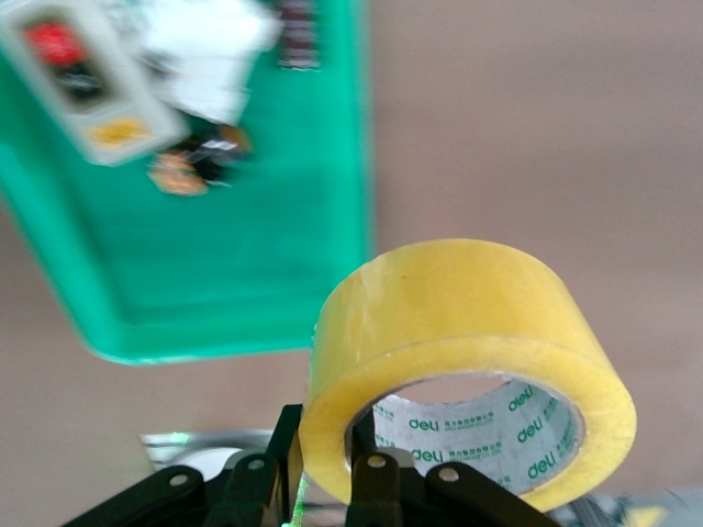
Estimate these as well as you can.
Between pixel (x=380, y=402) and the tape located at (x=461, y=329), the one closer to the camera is the tape located at (x=461, y=329).
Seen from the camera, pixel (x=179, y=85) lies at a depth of 27 cm.
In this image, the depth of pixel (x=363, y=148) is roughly 32 cm.
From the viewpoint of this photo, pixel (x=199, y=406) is 50 cm away.
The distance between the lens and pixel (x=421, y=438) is 18 cm.
